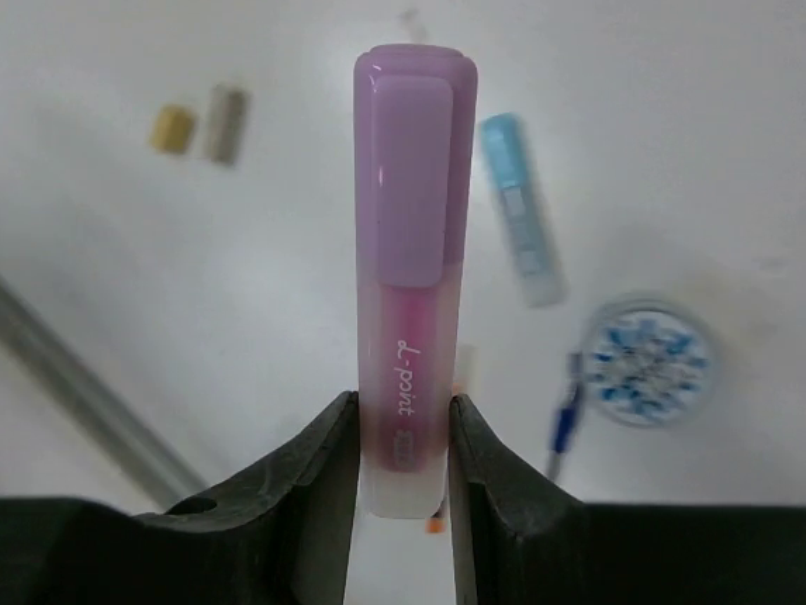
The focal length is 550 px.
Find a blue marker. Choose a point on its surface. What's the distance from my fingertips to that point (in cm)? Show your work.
Where the fingertips would meet: pixel (404, 404), depth: about 14.9 cm
Blue marker: pixel (500, 132), depth: about 34.9 cm
Ahead = object depth - fingertip depth = 34.9 - 14.9 = 20.0 cm
Right of the fingertips: about 5.3 cm
Down from the fingertips: about -14.6 cm
Distance = sqrt(ahead^2 + right^2 + down^2) = sqrt(20.0^2 + 5.3^2 + (-14.6)^2) = 25.3 cm
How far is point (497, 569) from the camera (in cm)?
4.7
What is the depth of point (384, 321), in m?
0.124
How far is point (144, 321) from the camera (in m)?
0.456
